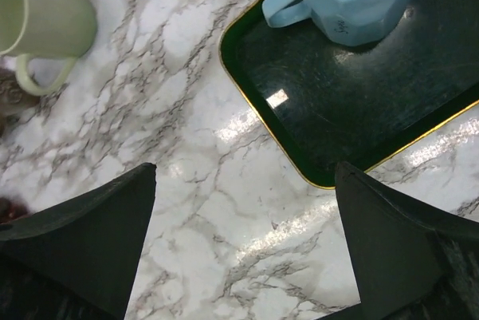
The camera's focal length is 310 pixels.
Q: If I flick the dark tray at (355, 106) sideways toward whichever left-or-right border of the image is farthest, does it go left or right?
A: left
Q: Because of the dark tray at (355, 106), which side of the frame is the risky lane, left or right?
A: right
